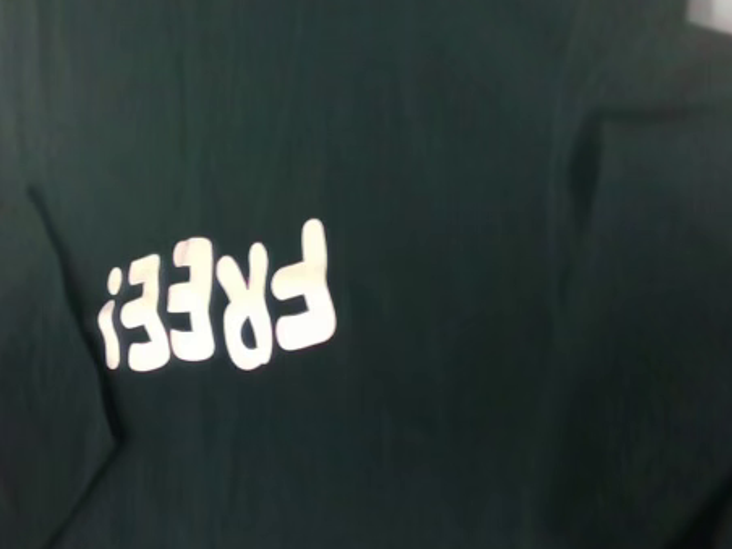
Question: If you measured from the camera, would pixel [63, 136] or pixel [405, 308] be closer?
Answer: pixel [405, 308]

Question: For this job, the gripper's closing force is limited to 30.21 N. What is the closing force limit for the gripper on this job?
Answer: 30.21 N

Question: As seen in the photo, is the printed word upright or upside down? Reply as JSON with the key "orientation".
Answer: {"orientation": "upside down"}

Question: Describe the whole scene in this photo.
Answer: Dark, greenish-black fabric, which looks like a shirt, fills nearly the whole view, with some creases at the left and right. The word "FREE!" is printed on it in chunky white letters, which appear upside down left of centre. A small pale patch shows in the top right corner.

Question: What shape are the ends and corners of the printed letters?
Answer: The letters have soft, rounded ends and corners, like bubble writing.

